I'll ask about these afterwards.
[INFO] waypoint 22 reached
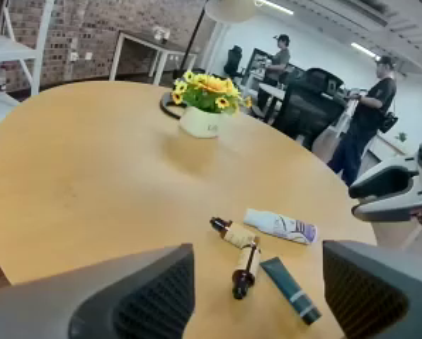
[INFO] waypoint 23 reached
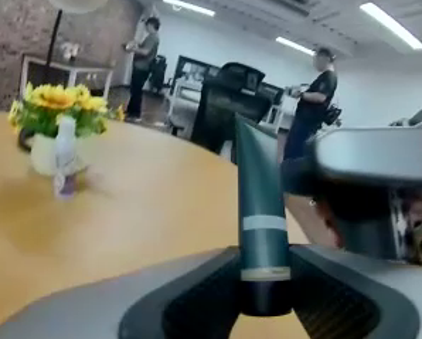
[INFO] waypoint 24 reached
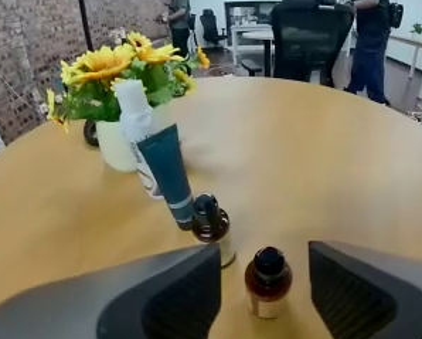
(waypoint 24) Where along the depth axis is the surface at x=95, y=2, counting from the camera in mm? 2337
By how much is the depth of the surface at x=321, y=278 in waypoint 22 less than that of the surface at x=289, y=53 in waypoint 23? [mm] 4260
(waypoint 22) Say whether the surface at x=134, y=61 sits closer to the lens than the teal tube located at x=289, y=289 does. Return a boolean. false
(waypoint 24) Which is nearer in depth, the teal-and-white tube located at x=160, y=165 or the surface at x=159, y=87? teal-and-white tube located at x=160, y=165
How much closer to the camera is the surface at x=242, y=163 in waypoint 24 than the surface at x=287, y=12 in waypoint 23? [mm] 2805
